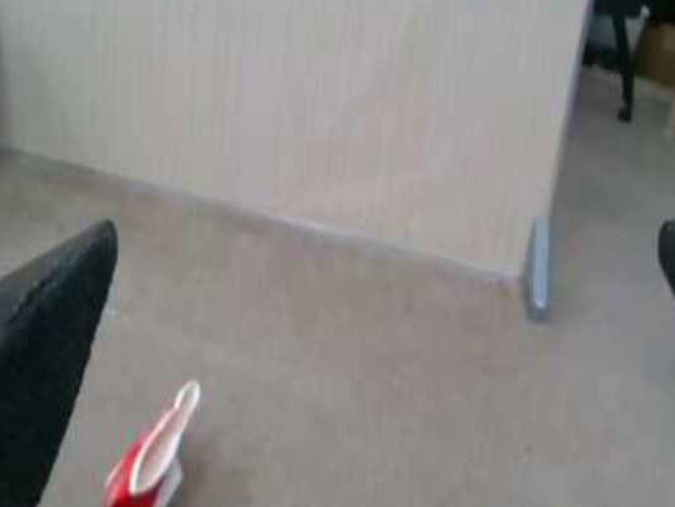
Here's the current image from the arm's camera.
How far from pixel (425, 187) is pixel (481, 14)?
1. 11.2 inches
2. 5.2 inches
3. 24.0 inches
1

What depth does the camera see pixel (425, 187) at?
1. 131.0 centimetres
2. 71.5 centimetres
1

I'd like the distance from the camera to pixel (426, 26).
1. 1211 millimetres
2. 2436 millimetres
1

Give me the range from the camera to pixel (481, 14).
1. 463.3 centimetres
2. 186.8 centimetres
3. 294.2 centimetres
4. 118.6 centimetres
4

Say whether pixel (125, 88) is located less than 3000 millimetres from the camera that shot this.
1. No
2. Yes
2

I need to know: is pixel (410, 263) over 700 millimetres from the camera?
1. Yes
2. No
1

